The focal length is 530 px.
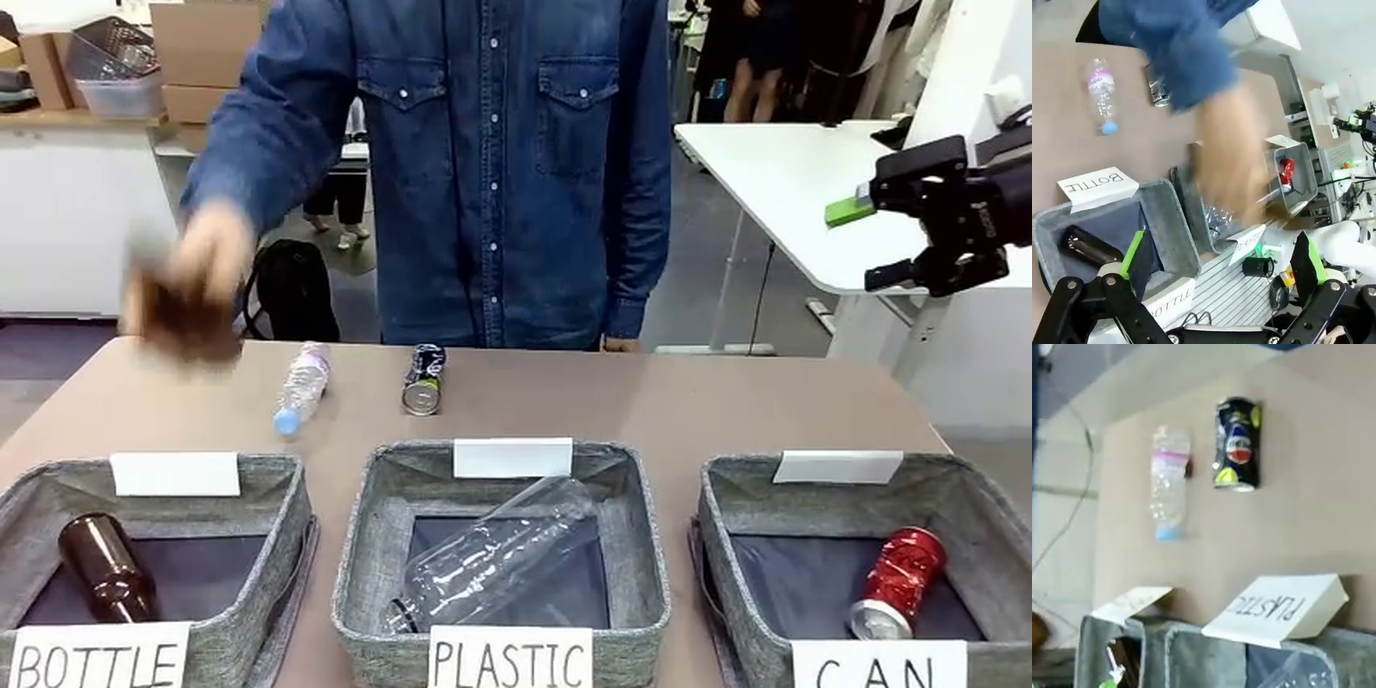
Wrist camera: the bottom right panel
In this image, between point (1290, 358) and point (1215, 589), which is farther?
point (1215, 589)

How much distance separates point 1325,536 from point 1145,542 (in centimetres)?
41.9

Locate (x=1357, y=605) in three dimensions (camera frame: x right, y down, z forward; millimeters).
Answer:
(153, 88, 513)

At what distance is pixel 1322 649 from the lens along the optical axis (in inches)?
17.06

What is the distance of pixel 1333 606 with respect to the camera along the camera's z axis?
0.495 meters

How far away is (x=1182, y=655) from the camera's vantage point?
0.635 meters

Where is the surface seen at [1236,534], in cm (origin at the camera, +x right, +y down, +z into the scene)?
(4.2, 2.5, 69.4)

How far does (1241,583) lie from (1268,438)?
7.34 inches

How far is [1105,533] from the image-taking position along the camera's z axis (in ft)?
3.458

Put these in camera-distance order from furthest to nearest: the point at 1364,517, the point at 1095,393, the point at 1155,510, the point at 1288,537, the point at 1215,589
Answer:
the point at 1095,393 > the point at 1155,510 > the point at 1215,589 > the point at 1288,537 > the point at 1364,517

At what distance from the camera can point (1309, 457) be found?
1.947ft

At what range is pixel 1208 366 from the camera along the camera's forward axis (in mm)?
2467

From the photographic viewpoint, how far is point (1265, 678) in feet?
1.986

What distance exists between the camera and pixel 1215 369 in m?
2.415

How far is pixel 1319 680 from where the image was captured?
534 mm

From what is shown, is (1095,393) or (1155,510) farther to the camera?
(1095,393)

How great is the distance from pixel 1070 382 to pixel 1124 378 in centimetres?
116.3

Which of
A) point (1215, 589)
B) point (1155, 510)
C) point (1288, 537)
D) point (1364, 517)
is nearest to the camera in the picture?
point (1364, 517)

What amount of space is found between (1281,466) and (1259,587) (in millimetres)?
153

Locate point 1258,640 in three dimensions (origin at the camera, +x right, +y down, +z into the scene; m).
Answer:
(0.049, 0.115, 0.482)

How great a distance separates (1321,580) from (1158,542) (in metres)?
0.413

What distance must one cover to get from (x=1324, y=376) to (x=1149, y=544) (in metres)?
0.438

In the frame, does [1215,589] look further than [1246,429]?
Yes
